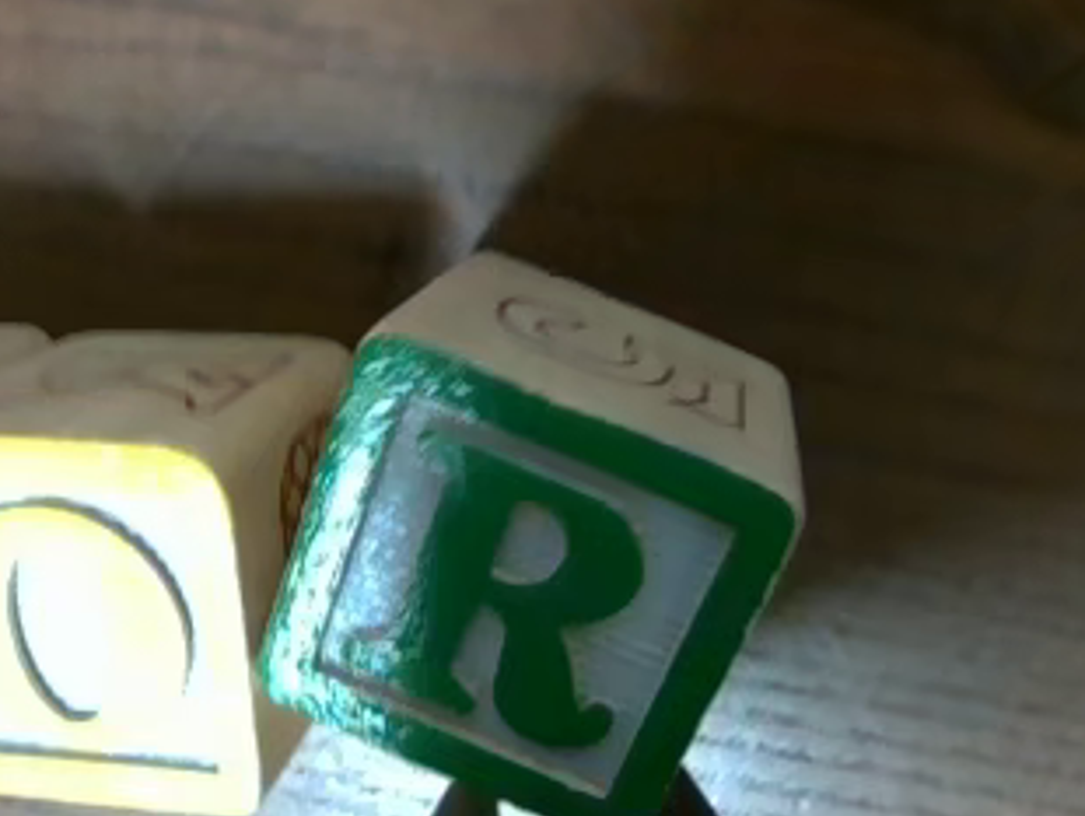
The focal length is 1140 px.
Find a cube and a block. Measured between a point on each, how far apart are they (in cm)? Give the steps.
Cube: at (78, 495), depth: about 7.9 cm
Block: at (554, 513), depth: about 7.2 cm
Offset in the image plane: about 3.3 cm
Depth offset = 7.9 - 7.2 = 0.7 cm
Distance = sqrt(offset in the image plane^2 + depth offset^2) = sqrt(3.3^2 + 0.7^2) = 3.4 cm
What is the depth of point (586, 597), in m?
0.073
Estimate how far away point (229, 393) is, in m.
0.088
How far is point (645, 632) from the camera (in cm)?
7.4
